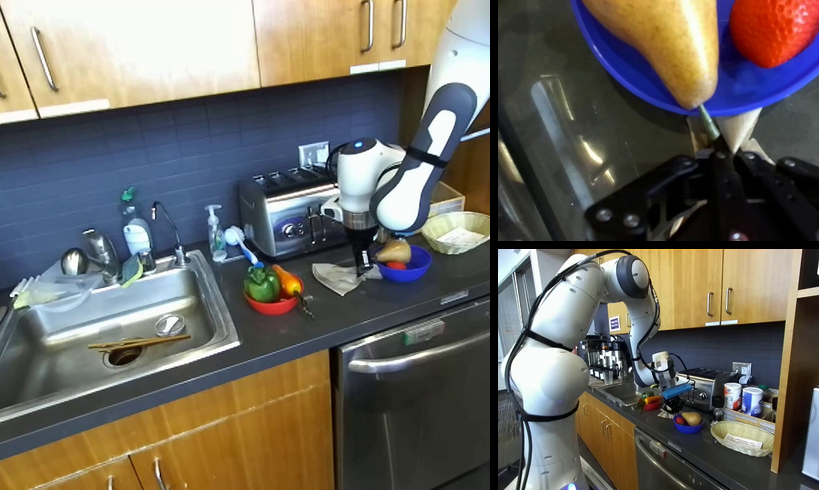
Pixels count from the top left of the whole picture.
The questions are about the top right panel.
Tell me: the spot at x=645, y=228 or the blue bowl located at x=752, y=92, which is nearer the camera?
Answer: The spot at x=645, y=228
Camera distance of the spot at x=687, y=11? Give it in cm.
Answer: 10.1 cm
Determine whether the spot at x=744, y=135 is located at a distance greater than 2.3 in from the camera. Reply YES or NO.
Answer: YES
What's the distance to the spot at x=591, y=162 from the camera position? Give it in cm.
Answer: 20.9 cm
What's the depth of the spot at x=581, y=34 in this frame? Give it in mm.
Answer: 182 mm
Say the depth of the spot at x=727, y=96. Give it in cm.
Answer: 13.0 cm
